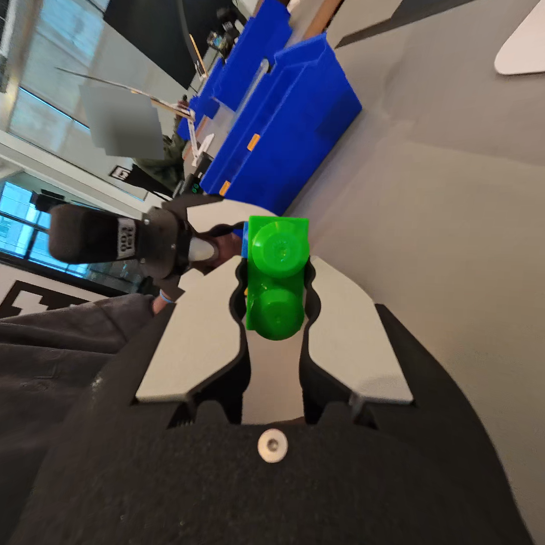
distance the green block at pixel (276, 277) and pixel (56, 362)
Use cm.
38.0 cm
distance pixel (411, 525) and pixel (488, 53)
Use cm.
36.0 cm
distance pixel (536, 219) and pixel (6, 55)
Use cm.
500.3 cm
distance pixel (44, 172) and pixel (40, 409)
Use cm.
522.9 cm
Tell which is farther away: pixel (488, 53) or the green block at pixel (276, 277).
Pixel (488, 53)
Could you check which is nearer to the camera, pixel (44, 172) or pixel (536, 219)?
Pixel (536, 219)
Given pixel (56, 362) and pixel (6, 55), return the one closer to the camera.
Pixel (56, 362)
